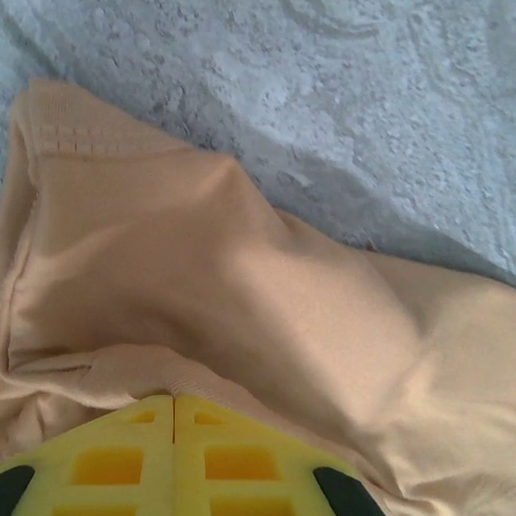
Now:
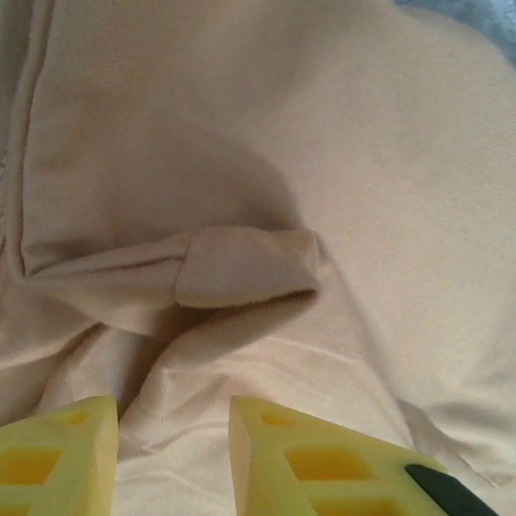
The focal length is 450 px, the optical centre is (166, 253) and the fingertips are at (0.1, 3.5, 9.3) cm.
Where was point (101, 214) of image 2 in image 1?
[66, 329]
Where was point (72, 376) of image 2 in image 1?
[41, 404]
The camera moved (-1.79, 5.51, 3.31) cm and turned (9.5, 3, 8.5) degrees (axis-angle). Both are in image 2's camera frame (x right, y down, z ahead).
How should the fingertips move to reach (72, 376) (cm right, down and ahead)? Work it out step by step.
In image 1: (41, 404)
Lens distortion: small
Without the rotation = (41, 404) rotated by (-9.5, -3, -8.5) degrees = (36, 517)
Shift in y = 517 - 376 = 141 px
Pixels from centre = 517 - 253 = 264 px
Depth = (focal length * move down - pixels from centre * move ahead) / shift = (450 * 5.51 - 264 * 3.31) / 141 = (2479.5 - 873.84) / 141 = 1605.66 / 141 = 11.4 cm
Right of the camera = (x - centre x) * depth / focal length = (72 - 166) * 11.4 / 450 = -2.4 cm
Down from the camera = (y - centre y) * depth / focal length = (376 - 253) * 11.4 / 450 = 3.1 cm
From the fingertips = (right, down, depth) - fingertips = (-2.4, 3.1, 11.4) - (0.1, 3.5, 9.3) = (-2.5, -0.4, 2.1) cm
If I closed now, would that point be between the fingertips? no
